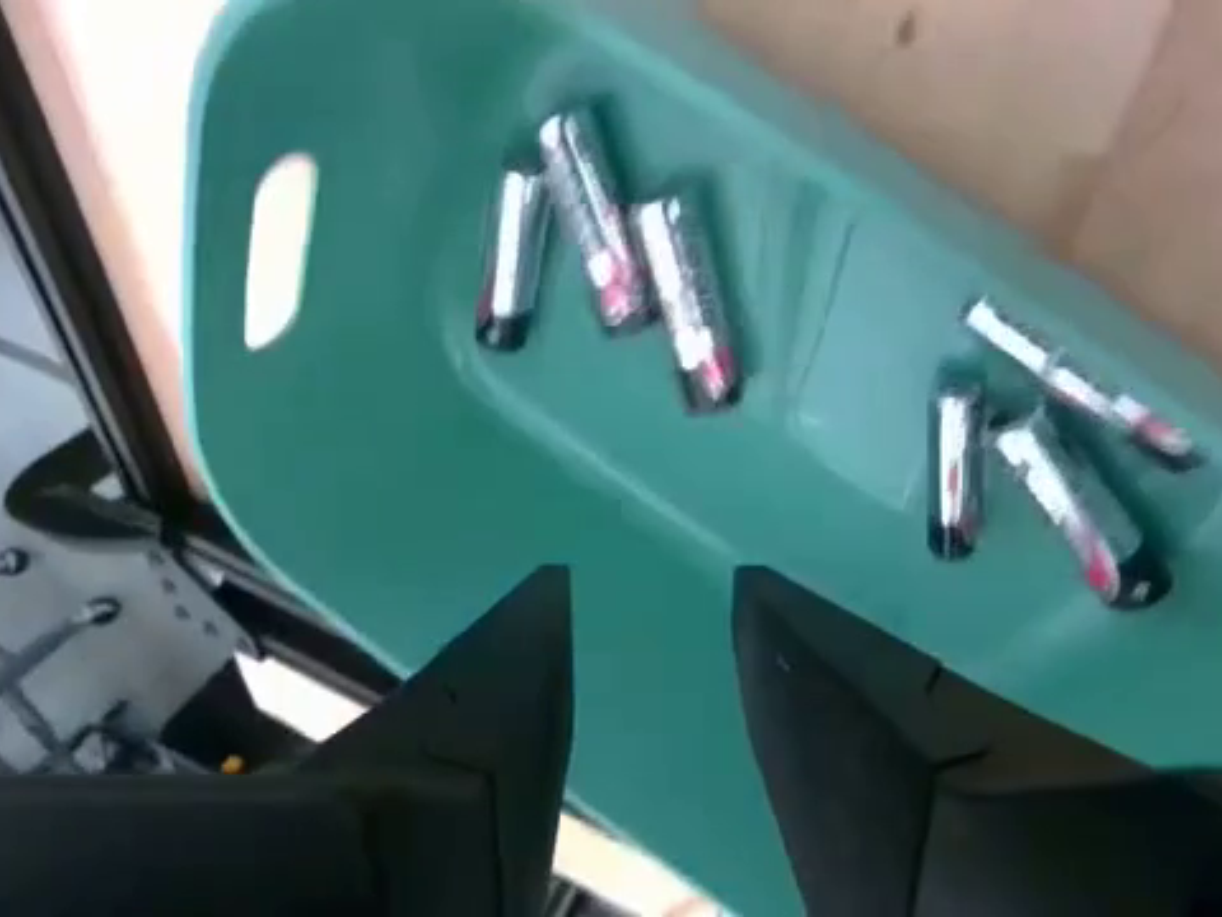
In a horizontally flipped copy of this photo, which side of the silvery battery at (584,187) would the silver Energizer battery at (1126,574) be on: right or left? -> left
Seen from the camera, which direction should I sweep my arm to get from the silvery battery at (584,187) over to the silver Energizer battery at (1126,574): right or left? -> right
